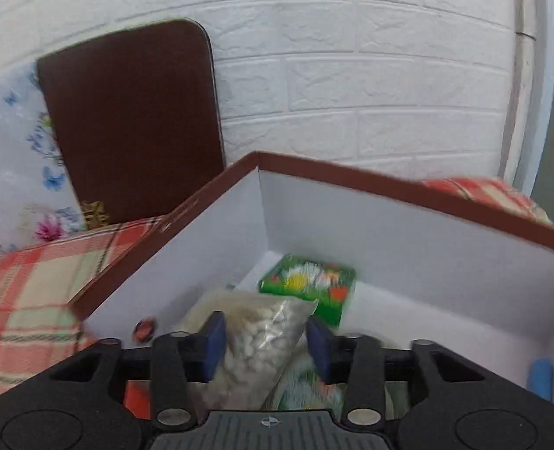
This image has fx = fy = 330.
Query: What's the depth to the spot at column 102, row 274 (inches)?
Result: Around 5.7 inches.
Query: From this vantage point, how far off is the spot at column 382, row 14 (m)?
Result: Around 0.323 meters.
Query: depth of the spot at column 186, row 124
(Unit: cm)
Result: Around 33.5 centimeters.
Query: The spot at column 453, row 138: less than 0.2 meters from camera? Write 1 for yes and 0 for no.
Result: 0
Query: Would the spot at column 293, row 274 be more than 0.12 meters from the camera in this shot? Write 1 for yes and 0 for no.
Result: 1
